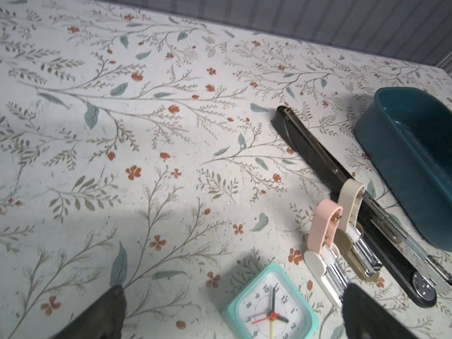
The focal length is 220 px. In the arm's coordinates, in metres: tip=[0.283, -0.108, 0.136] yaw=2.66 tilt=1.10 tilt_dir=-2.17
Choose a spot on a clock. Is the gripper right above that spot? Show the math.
Clock: at (270, 318)
Where the gripper would land: (199, 319)
Error right in the picture ~ 0.055 m
Error up in the picture ~ 0.000 m
Picture right, in the arm's axes = (cos(yaw), sin(yaw)) = (cos(2.66), sin(2.66)) = (-0.886, 0.463)
Picture up, in the arm's axes = (-sin(yaw), cos(yaw)) = (-0.463, -0.886)
Move = error right * picture right + error up * picture up = 0.055 * (-0.886, 0.463) + 0.000 * (-0.463, -0.886) = (-0.049, 0.025) m
Target = tip + move = (0.283, -0.108) + (-0.049, 0.025) = (0.234, -0.083) m
Length of the move = sqrt((-0.049)**2 + 0.025**2) = 0.055 m
Lined up (within 0.02 m)? 0.055 >= 0.02, so no
